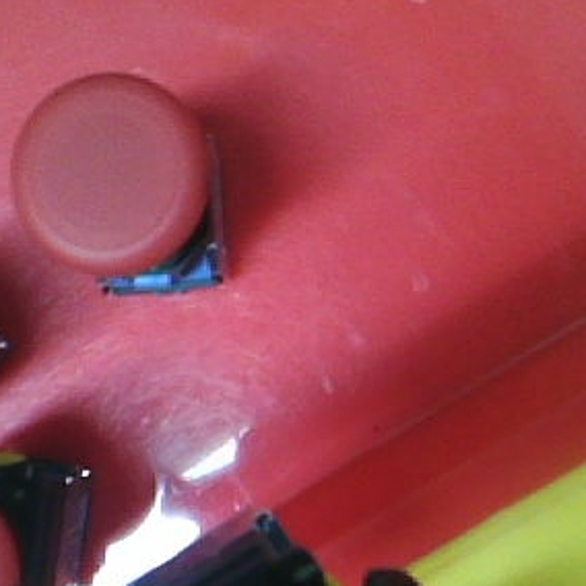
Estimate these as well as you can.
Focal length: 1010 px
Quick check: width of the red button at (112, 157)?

~38 mm.

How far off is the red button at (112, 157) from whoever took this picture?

~192 mm.

